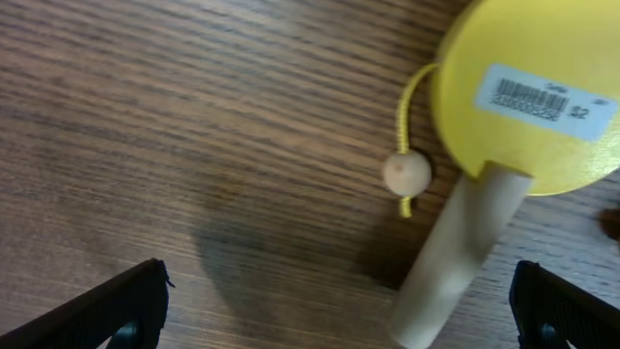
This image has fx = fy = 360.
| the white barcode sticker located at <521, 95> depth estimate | 75 mm. |
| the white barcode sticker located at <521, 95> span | 29 mm. |
